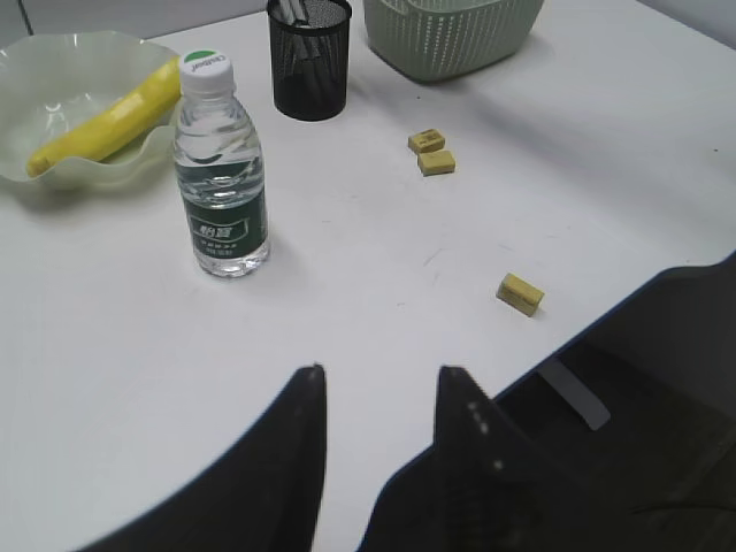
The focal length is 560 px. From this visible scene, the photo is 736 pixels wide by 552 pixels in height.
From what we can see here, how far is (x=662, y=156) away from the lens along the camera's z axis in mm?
588

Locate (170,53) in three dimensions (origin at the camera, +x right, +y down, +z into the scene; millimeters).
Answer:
(-189, -192, 544)

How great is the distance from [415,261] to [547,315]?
0.367 feet

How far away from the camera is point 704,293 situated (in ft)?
3.096

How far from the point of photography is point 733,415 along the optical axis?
3.518 ft

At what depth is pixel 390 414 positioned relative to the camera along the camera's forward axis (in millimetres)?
376

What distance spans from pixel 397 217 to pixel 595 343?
0.868 meters

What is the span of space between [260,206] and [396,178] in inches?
6.74

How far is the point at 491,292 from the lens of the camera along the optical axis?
452 mm

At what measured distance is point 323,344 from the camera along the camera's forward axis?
408 millimetres

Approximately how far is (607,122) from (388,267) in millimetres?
331

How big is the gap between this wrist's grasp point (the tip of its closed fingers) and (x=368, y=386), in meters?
0.274

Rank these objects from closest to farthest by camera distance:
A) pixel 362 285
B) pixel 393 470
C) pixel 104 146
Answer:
pixel 393 470 < pixel 362 285 < pixel 104 146

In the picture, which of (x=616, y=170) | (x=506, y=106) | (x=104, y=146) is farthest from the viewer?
(x=506, y=106)

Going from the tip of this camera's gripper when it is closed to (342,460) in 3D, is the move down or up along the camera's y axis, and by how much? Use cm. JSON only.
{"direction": "down", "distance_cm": 9.7}

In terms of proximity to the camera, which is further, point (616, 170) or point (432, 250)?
point (616, 170)

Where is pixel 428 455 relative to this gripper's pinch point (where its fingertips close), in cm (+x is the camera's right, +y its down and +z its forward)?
(3.6, 9.8, 24.6)

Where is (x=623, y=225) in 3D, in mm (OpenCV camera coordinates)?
(231, -26, 515)

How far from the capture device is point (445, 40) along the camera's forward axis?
1.939ft

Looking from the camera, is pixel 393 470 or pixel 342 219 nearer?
pixel 393 470

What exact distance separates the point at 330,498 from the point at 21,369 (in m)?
0.221

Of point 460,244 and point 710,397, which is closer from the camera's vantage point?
point 460,244

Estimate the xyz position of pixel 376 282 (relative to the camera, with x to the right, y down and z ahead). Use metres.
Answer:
(0.007, 0.022, 0.449)

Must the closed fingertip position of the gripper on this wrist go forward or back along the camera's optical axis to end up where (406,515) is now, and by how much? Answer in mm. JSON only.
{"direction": "forward", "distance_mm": 228}

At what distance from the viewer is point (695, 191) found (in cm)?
55.5

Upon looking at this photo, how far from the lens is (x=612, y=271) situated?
0.477 meters

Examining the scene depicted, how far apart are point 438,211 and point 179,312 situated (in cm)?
23.6
